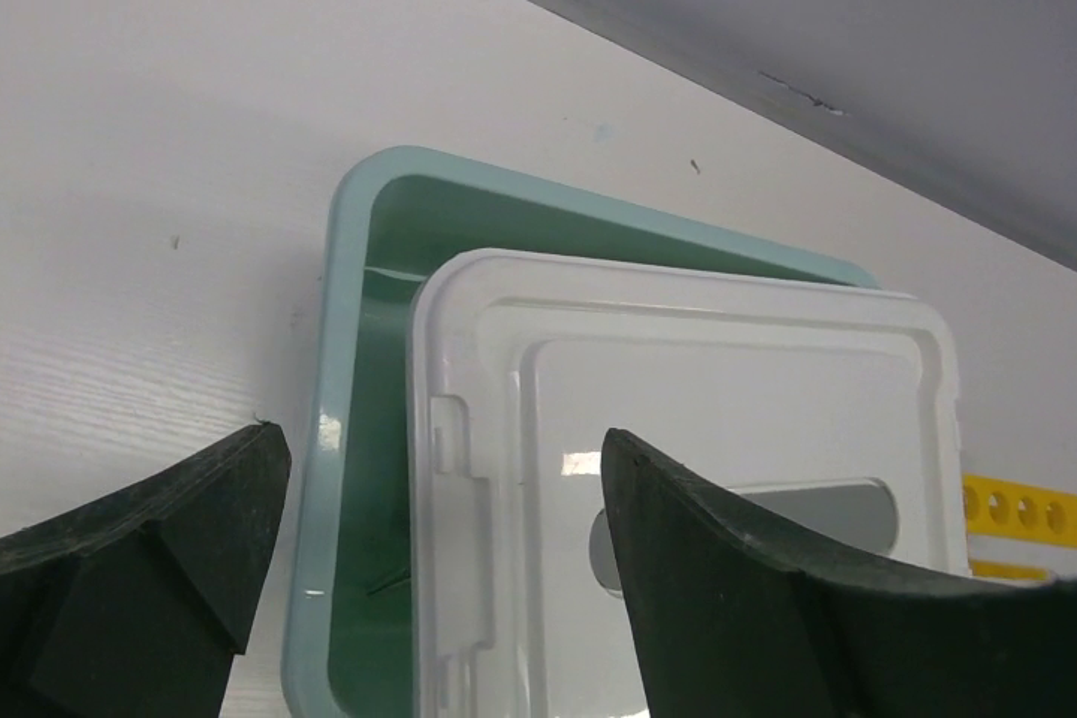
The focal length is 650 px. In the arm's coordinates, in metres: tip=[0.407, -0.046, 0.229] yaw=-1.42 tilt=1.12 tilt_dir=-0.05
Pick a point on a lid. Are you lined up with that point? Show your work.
Lid: pixel (786, 380)
Going straight down, the gripper lands at: (300, 466)
Gap right in the image ~ 0.189 m
Gap up in the image ~ 0.038 m
Image right, in the arm's axes = (cos(yaw), sin(yaw)) = (cos(-1.42), sin(-1.42)) = (0.150, -0.989)
Image up, in the arm's axes = (-sin(yaw), cos(yaw)) = (0.989, 0.150)
Move = gap right * image right + gap up * image up = 0.189 * (0.150, -0.989) + 0.038 * (0.989, 0.150) = (0.066, -0.181) m
New position = tip + move = (0.407, -0.046) + (0.066, -0.181) = (0.473, -0.227) m
Length of the move = sqrt(0.066**2 + (-0.181)**2) = 0.193 m
Lined up (within 0.02 m)? 0.193 >= 0.02, so no
